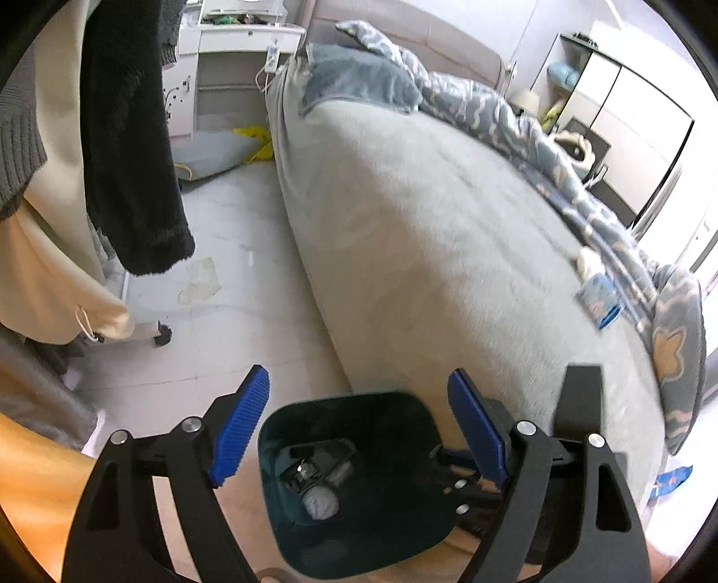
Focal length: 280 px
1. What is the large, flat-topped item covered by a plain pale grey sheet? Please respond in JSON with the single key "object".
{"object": "bed"}
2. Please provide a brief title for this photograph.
Robotic Gripper in a Bedroom
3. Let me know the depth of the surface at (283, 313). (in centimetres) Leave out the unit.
68.7
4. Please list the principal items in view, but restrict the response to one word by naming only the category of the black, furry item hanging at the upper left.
Clothing
